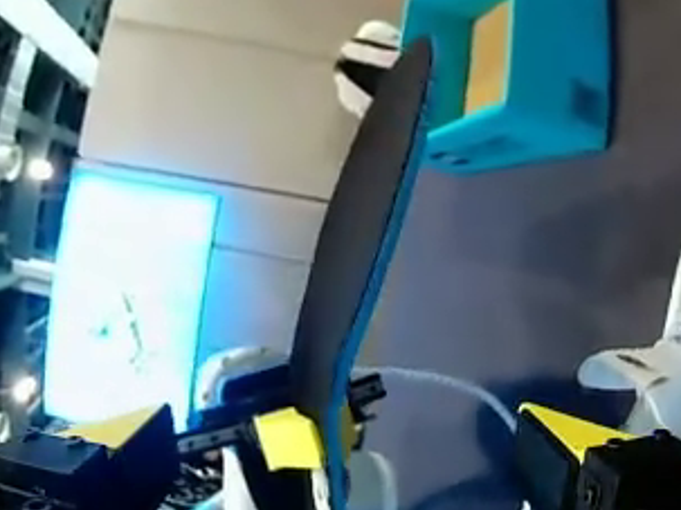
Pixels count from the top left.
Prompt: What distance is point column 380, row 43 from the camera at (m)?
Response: approx. 1.681 m

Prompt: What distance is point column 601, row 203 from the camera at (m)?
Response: approx. 0.448 m

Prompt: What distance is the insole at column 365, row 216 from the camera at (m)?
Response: approx. 0.182 m

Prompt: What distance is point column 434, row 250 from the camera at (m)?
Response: approx. 0.842 m

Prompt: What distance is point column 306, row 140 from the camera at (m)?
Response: approx. 2.033 m

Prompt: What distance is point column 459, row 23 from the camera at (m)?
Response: approx. 0.776 m

